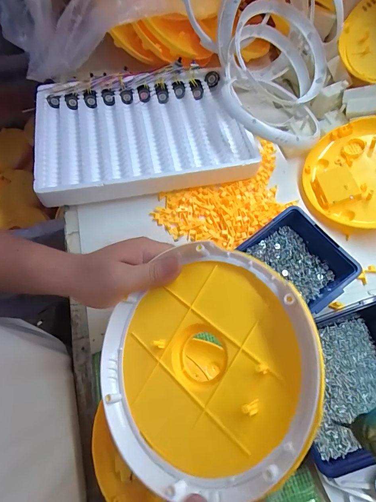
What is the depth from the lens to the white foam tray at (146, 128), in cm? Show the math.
Opposite edges: (34, 163), (252, 135)
Actual size parallel to the image plane ≈ 37.1 cm
Size in the image = √((252 - 34)² + (163 - 135)²) = 220 px
Focal length ≈ 290 px
Distance from the camera = focal length · actual size / size in the image = 290 · 37.1 / 220 = 48.9 cm
